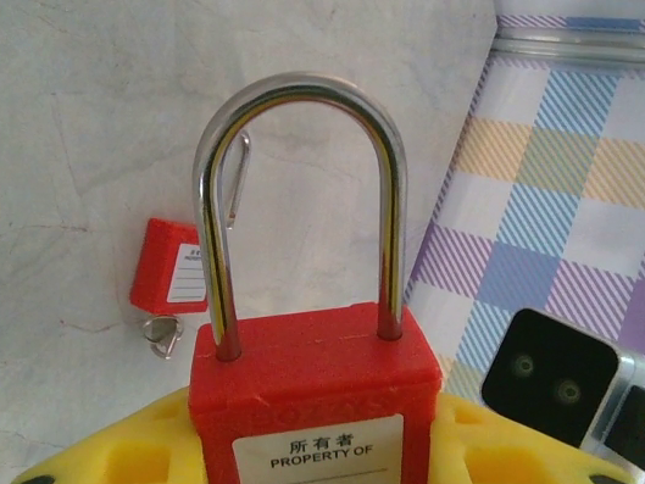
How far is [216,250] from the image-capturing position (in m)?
0.07

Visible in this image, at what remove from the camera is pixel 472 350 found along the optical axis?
0.66 meters

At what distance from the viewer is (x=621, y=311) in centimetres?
59.7

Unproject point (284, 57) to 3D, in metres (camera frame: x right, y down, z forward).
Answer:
(-0.023, -0.113, 0.293)

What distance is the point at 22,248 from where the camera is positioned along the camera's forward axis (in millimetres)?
187

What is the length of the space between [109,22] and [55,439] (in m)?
0.19

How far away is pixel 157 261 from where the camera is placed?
9.10 inches

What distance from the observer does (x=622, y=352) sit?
6.15 inches

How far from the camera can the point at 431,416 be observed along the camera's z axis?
79mm

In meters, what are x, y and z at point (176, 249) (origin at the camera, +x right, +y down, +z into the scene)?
(-0.071, 0.004, 0.231)

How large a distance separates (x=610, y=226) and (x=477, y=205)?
17.1cm

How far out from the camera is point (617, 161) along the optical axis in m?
0.64

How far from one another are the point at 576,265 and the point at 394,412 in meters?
0.64

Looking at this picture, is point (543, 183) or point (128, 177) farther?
point (543, 183)

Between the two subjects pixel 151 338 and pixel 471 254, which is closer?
pixel 151 338

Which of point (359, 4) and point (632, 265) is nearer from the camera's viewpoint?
point (359, 4)

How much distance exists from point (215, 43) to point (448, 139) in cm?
42.7

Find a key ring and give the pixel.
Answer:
[161, 335]
